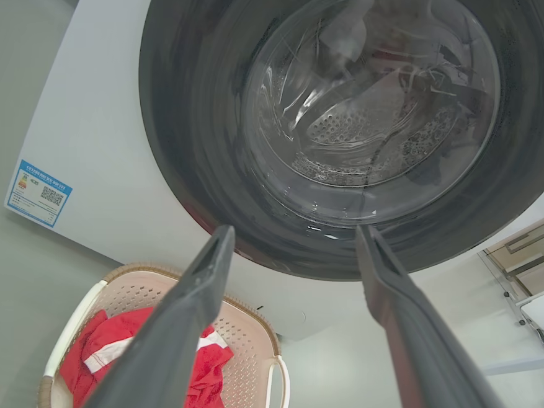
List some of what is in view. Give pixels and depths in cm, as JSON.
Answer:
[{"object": "basket", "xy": [249, 335], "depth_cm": 51.0}]

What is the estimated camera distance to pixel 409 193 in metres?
0.426

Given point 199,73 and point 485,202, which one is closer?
point 199,73

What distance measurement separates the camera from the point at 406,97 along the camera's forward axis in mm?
354

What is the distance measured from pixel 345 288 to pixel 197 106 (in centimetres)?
38.6

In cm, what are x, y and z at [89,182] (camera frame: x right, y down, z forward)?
(-24.3, -2.8, 42.0)

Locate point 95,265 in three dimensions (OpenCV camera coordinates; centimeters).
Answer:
(-30.5, 10.8, 53.4)

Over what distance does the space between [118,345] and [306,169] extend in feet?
1.145

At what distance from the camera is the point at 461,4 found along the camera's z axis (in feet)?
0.877

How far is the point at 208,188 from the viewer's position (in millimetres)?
385

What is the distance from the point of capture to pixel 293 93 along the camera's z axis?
36.0 cm

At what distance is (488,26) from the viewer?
271 millimetres

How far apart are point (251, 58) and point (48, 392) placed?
0.389 meters

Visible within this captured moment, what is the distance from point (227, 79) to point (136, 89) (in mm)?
99

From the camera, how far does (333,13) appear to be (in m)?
0.298

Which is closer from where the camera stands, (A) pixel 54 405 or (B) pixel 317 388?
(A) pixel 54 405

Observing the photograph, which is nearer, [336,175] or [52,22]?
[336,175]

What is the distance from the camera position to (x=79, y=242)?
1.638 ft
